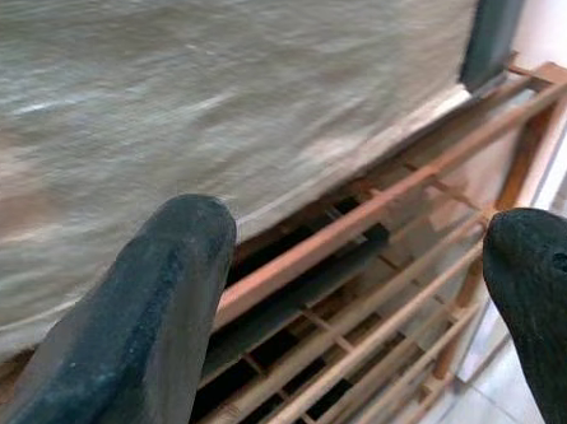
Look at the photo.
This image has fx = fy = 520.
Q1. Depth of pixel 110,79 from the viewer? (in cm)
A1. 17.3

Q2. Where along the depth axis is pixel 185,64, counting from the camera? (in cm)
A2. 18.9

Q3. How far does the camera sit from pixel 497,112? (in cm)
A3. 46.5

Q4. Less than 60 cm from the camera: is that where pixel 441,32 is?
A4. yes

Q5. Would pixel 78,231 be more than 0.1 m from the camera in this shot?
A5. yes

